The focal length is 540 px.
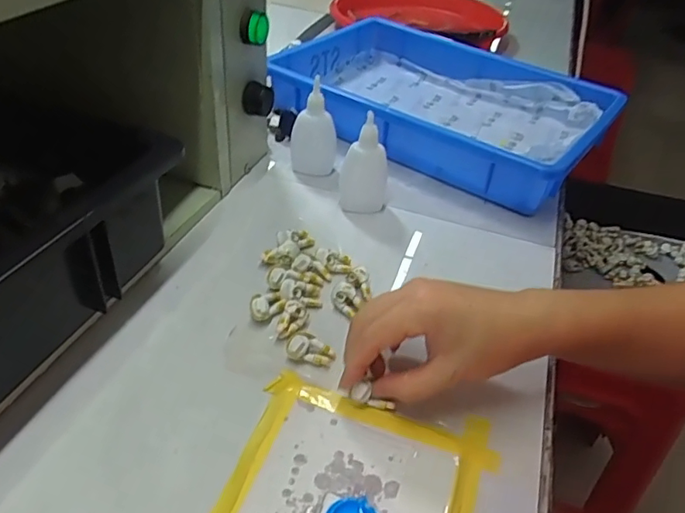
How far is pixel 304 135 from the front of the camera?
21.88 inches

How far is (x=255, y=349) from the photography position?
38.6 cm

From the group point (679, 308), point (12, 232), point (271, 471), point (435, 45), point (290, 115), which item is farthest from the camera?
point (435, 45)

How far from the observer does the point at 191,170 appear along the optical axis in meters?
0.500

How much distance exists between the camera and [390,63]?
778 millimetres

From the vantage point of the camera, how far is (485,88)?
71.2 cm

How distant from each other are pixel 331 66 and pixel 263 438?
54.2 centimetres

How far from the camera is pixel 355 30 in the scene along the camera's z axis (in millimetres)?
734

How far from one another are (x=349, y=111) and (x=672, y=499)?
0.958 meters

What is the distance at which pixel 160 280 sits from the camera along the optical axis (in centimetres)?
43.2

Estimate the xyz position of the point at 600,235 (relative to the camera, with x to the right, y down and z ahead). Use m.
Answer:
(0.424, -0.034, 0.891)

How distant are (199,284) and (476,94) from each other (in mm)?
471

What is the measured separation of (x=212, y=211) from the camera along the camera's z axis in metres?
0.489

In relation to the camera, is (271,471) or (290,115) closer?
(271,471)

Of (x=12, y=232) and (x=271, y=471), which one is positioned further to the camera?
(x=12, y=232)

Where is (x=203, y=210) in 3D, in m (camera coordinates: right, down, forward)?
(-0.126, -0.042, 0.491)

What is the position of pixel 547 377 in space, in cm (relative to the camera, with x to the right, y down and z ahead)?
(14.5, 8.5, 38.4)

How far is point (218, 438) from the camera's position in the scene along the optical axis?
332mm

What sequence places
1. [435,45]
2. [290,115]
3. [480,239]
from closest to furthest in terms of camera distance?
[480,239], [290,115], [435,45]

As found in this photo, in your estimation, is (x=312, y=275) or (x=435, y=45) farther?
(x=435, y=45)

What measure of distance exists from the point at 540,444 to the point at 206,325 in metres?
0.244

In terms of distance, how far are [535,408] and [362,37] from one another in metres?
0.571

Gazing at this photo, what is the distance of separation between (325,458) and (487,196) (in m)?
0.322
